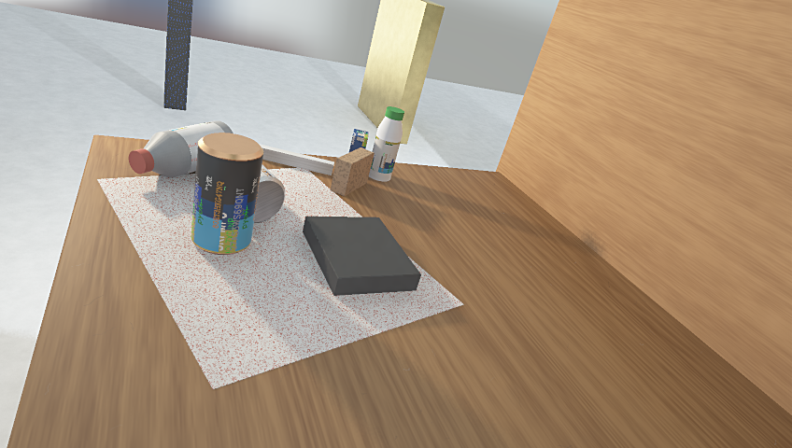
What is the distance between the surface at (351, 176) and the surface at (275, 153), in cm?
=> 14.0
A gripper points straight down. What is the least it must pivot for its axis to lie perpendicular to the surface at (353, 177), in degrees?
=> 89
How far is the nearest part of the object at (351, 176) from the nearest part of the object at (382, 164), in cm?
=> 2.7
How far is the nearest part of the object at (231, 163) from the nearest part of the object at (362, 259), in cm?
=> 6.9
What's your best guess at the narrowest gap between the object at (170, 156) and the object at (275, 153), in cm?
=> 5.9
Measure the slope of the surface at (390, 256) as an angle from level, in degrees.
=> 0
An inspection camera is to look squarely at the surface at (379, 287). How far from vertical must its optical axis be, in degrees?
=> 90
